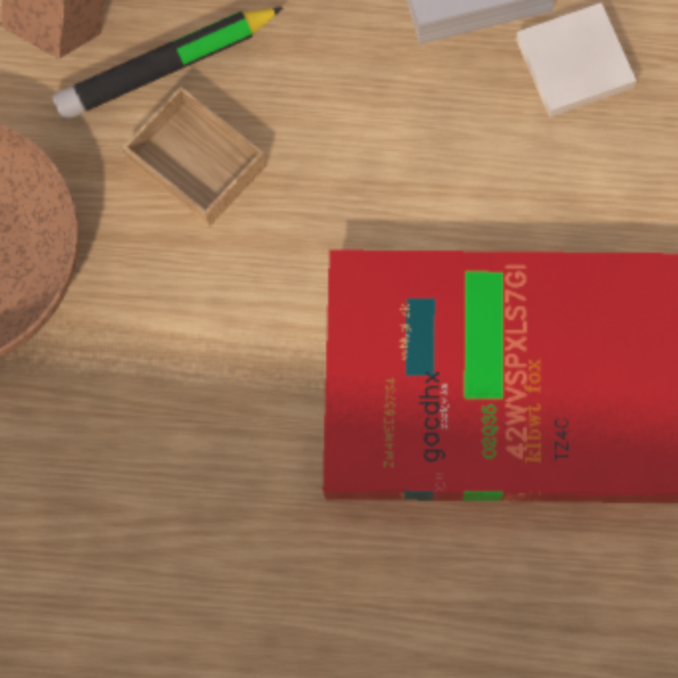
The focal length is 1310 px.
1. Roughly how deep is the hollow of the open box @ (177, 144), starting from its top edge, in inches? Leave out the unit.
0.6
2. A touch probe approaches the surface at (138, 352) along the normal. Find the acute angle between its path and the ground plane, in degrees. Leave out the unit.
90
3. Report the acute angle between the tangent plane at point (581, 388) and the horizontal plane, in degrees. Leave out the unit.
0
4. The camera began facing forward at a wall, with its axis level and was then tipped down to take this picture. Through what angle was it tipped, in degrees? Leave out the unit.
72
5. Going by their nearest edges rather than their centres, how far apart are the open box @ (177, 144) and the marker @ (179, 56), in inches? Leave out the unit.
0.6
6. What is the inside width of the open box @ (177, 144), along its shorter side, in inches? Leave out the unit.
1.8
